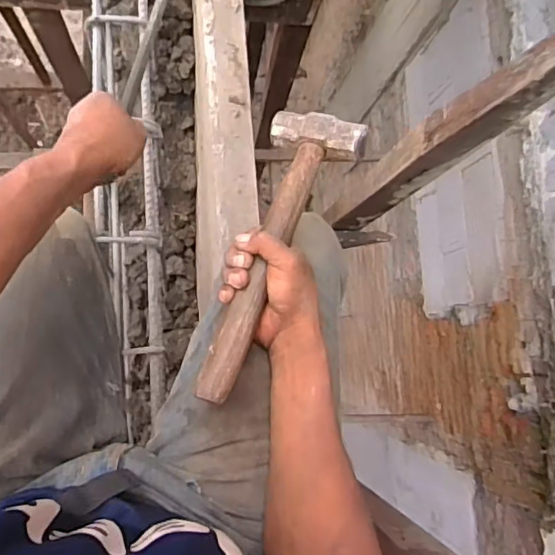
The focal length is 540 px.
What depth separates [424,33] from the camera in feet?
7.00

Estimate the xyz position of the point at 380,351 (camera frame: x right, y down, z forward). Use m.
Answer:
(0.521, 0.372, 2.752)

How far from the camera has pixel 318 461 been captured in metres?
0.46

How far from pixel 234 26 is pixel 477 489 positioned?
1701 mm

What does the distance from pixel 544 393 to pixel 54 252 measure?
133.2cm

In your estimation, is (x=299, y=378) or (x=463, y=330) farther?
(x=463, y=330)

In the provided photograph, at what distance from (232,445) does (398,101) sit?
2.19 metres

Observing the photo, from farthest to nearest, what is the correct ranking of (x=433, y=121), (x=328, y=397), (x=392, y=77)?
(x=392, y=77), (x=433, y=121), (x=328, y=397)

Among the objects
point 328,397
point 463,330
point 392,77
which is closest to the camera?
point 328,397

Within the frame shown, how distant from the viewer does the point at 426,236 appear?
2.17 metres

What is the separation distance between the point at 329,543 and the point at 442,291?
1.70 metres

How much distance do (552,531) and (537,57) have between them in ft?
4.26

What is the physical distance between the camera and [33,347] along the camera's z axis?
525mm

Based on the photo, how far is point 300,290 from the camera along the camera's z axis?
48.9 cm

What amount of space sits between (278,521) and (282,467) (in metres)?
0.04

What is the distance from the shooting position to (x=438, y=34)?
6.646 ft

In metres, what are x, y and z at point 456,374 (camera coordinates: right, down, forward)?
(0.645, 0.352, 1.967)

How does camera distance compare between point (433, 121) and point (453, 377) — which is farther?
point (453, 377)

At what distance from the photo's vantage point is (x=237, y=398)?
523 millimetres

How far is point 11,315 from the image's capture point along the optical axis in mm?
524

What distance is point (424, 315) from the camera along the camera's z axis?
225.2 cm

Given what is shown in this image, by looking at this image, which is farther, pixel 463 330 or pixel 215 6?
pixel 463 330

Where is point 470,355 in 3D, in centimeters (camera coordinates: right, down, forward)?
(66.0, 26.7, 186.3)
